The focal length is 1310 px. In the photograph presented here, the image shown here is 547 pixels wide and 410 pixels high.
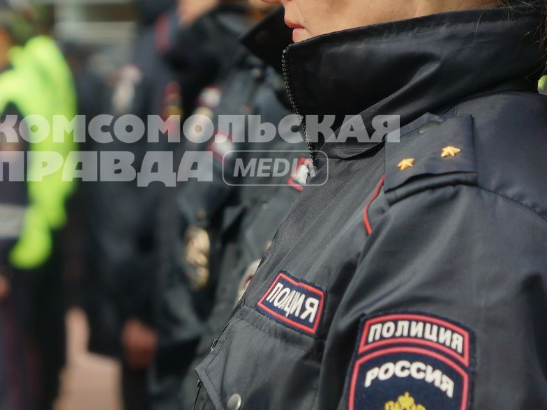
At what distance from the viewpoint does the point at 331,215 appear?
1826 mm

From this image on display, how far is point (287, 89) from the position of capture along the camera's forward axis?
195cm

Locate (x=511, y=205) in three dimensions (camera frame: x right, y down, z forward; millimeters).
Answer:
(286, 0, 1627)

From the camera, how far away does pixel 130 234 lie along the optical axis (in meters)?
6.18

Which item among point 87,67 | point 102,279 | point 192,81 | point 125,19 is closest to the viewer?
point 192,81

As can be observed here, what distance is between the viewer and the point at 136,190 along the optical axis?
612cm

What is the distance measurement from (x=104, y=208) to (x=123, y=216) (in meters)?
0.46

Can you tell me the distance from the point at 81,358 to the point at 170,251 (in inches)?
299

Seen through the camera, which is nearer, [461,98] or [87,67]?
[461,98]

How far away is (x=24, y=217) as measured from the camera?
7318mm

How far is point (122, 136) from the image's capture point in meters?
6.87

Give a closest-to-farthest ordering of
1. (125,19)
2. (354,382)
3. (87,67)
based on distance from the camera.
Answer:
(354,382) → (87,67) → (125,19)

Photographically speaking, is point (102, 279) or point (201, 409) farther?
point (102, 279)

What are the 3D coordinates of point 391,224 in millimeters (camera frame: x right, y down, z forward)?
(144, 24, 1636)

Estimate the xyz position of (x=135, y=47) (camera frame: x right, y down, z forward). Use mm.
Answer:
(-751, -857, 7067)

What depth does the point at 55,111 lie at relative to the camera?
788 cm

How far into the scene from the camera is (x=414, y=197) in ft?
5.41

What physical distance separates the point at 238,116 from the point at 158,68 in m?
3.04

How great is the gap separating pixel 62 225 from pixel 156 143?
243 cm

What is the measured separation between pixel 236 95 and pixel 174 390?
0.89m

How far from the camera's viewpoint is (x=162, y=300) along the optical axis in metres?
3.86

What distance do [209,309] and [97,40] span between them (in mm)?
24788
